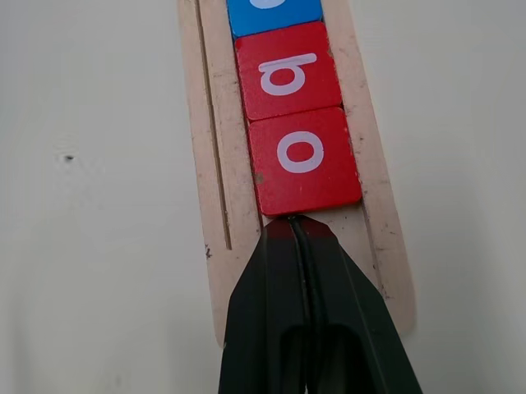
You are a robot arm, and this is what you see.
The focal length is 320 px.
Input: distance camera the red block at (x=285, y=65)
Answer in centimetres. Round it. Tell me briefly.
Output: Its depth is about 10 centimeters.
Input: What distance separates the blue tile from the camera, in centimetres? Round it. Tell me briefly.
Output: It's about 11 centimeters away.
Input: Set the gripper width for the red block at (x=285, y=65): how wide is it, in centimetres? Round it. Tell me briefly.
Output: The red block at (x=285, y=65): about 3 centimeters.
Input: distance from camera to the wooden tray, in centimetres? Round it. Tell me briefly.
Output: That's 10 centimeters.
